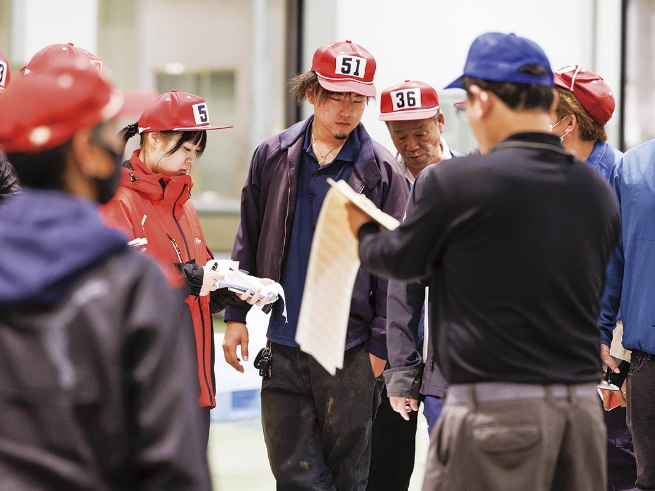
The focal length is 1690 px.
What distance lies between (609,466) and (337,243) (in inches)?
124

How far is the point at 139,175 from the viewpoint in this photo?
5.51 m

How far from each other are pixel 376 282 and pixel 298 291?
0.28 m

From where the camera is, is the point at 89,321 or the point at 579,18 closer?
the point at 89,321

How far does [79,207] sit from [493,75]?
4.52ft

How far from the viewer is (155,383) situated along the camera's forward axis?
243 centimetres

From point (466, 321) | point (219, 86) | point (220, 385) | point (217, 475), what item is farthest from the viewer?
point (219, 86)

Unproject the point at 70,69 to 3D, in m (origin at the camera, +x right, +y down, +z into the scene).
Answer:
(-0.39, -0.26, 2.54)

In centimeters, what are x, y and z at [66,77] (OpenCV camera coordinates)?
(-39, -25, 253)

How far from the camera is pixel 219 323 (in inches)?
637

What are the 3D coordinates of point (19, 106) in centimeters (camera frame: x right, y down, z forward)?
(-46, -21, 250)

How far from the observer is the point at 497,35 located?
368cm

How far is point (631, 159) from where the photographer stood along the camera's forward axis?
5.71m

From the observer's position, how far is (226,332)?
20.0 ft

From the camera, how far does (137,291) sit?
8.03ft

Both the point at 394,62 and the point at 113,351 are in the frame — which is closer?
the point at 113,351

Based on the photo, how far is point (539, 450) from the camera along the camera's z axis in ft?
11.5

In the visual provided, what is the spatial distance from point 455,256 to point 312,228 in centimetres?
243

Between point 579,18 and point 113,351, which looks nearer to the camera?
point 113,351

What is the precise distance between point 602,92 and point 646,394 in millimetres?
1246

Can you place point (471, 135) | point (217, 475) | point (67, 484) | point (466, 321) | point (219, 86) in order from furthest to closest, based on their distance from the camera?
point (219, 86)
point (471, 135)
point (217, 475)
point (466, 321)
point (67, 484)

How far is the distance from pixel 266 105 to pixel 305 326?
12.7m

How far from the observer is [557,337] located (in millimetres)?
3488
